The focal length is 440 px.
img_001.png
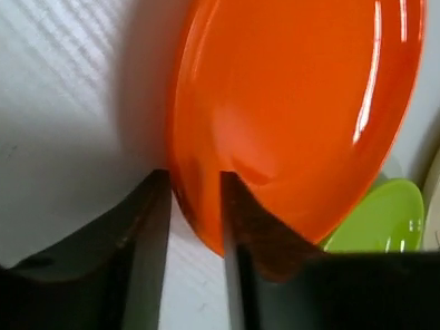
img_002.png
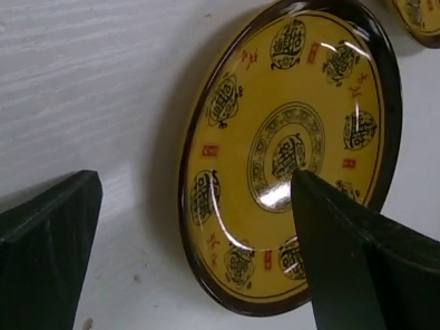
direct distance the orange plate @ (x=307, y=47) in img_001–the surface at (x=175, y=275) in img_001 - 10.3 cm
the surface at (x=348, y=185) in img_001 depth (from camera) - 21.2 cm
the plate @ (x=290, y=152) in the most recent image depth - 21.3 cm
